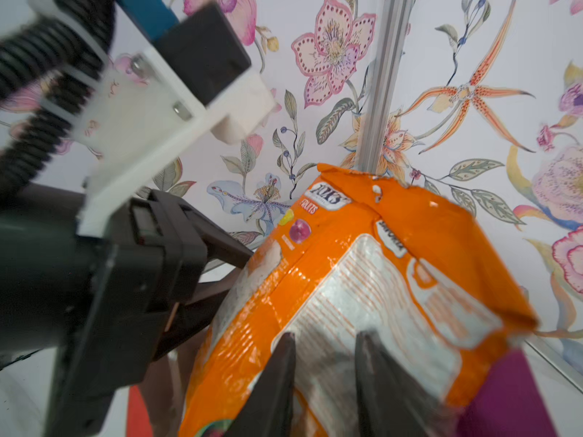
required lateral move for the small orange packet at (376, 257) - Right.
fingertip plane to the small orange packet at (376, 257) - 0.6 inches.
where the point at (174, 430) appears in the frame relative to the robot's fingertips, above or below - Below.
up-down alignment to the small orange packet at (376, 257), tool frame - 1.2 inches up.
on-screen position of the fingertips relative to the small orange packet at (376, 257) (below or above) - Below.
